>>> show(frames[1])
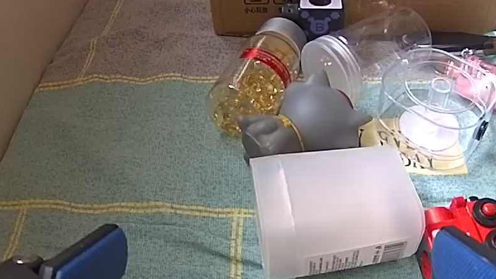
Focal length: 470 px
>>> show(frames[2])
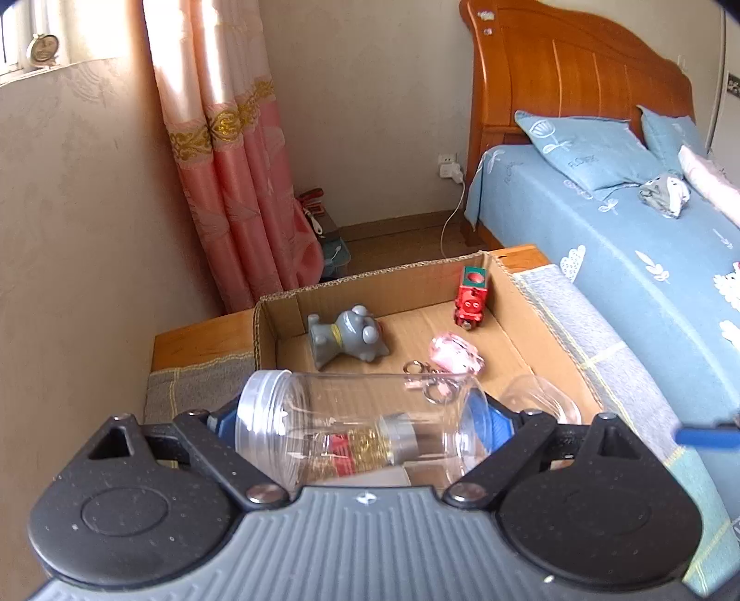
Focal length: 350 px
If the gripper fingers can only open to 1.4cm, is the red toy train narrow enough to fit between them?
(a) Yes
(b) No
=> b
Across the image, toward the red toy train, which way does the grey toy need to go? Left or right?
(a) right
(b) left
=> a
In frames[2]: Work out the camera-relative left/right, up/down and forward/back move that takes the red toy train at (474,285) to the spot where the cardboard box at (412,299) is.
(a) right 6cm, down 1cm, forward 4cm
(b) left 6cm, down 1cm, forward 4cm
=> b
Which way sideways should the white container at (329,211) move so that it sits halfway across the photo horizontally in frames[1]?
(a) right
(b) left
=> b
